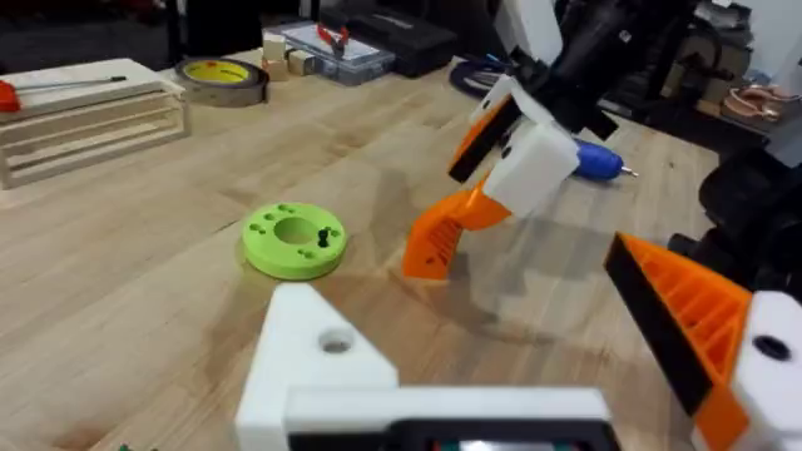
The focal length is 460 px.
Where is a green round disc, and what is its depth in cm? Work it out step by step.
Position in the image: (293, 233)
Edges: (243, 241), (346, 241)
Span in the image = 346 - 243 = 103 px
True span: about 8.5 cm
Distance from the camera = focal length * true span / span in the image = 460 * 8.5 / 103 = 38.0 cm
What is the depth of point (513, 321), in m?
0.391
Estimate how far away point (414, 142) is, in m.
0.622
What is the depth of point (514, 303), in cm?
40.9
